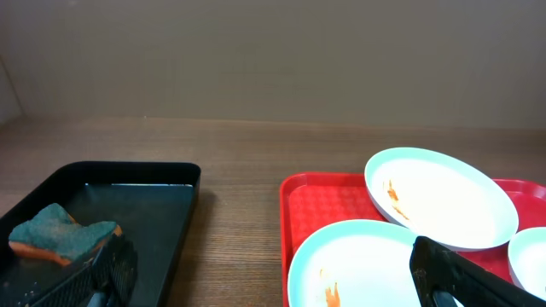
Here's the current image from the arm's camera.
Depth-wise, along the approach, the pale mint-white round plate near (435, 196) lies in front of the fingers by 25 cm.
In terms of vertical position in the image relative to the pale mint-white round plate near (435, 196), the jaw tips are further down.
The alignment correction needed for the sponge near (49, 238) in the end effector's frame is 22 cm to the left and 12 cm down.
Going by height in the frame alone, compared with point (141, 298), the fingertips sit higher.
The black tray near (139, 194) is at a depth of 37 cm.
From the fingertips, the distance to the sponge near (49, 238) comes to 28 cm.
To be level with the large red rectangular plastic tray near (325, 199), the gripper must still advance 25 cm.
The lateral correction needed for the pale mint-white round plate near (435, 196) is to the right.
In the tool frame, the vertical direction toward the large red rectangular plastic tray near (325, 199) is down.
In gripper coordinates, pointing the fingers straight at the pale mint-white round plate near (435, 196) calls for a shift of 23 cm to the right and 15 cm down.
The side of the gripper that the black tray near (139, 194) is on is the left.
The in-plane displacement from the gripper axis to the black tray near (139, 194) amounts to 18 cm to the left and 14 cm down.
